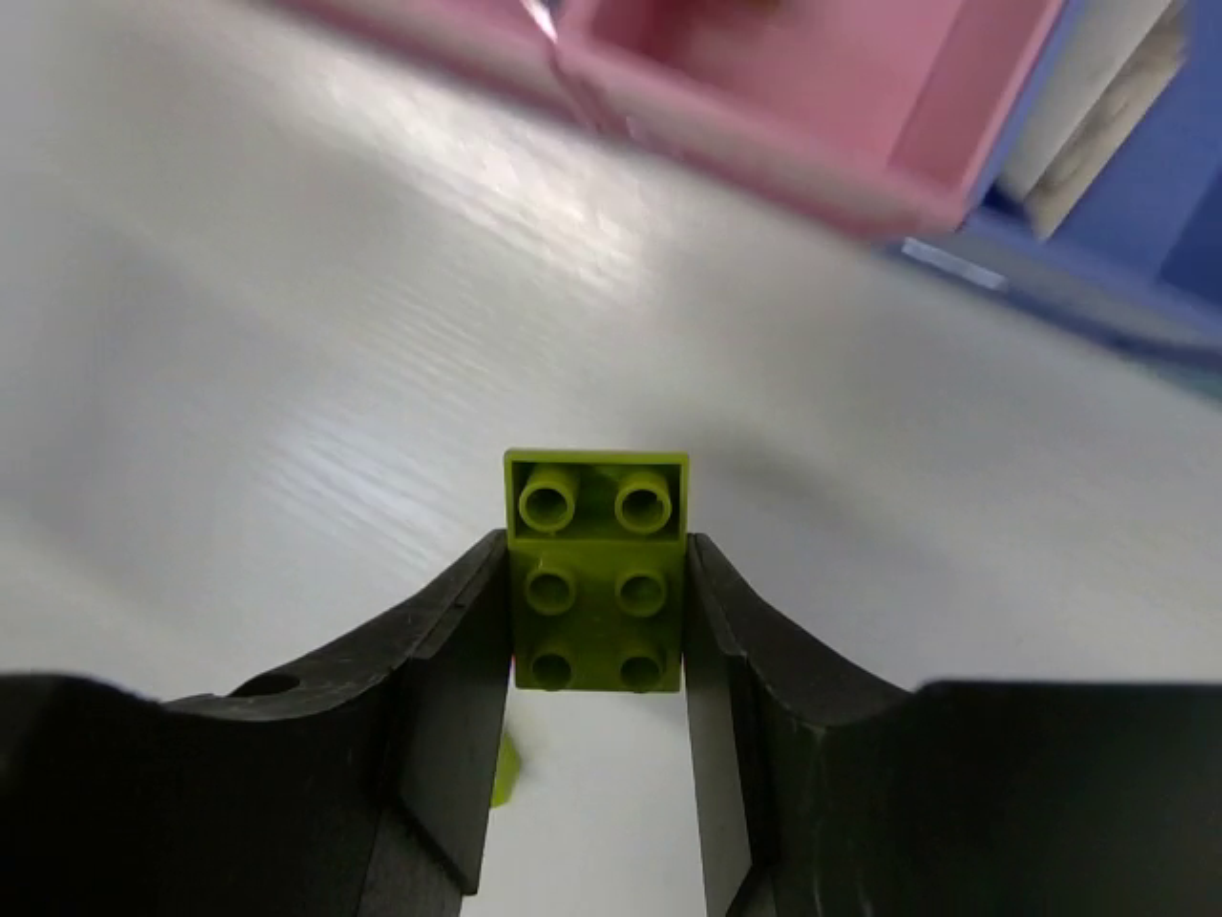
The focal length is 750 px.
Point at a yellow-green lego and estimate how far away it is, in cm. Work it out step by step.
Location: (596, 520)
Opposite edges: (591, 689), (597, 454)
Size in pixels = √((597 - 591)² + (689 - 454)²) = 235 px
Actual size ≈ 4.4 cm
Depth = focal length · actual size / size in pixels = 750 · 4.4 / 235 = 14.0 cm
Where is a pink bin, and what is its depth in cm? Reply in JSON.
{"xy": [860, 113], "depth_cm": 18.0}
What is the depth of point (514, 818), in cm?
24.1
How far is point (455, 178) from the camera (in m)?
0.195
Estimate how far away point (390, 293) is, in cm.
20.3
